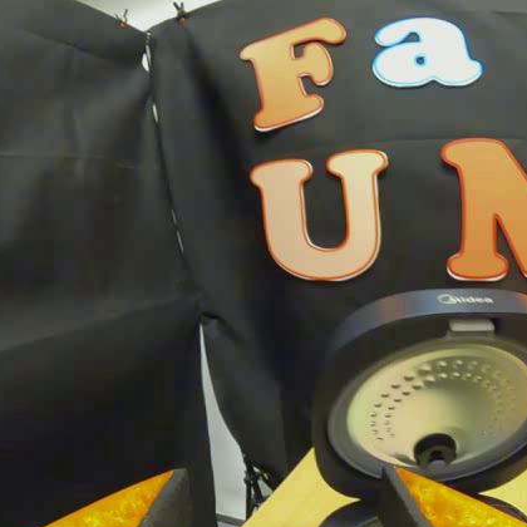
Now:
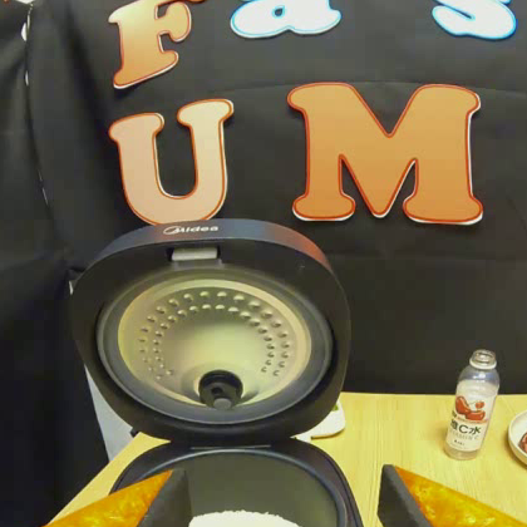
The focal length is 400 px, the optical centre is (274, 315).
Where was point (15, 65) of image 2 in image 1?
[143, 96]
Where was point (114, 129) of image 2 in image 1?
[257, 174]
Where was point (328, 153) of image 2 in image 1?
[483, 212]
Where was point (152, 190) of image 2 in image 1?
[298, 240]
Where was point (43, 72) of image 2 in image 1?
[171, 106]
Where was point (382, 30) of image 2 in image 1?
[522, 84]
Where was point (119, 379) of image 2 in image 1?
[337, 442]
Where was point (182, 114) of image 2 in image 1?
[332, 163]
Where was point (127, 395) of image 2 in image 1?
[339, 457]
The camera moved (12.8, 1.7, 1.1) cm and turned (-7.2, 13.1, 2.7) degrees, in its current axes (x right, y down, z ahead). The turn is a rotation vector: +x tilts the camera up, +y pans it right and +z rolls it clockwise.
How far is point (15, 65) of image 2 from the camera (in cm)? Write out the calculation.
Same point in image 1: (143, 96)
Lens distortion: too large to triangulate
Estimated depth: about 76.4 cm
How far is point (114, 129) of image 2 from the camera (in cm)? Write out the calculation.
Same point in image 1: (257, 174)
Lens distortion: too large to triangulate
Estimated depth: about 86.0 cm
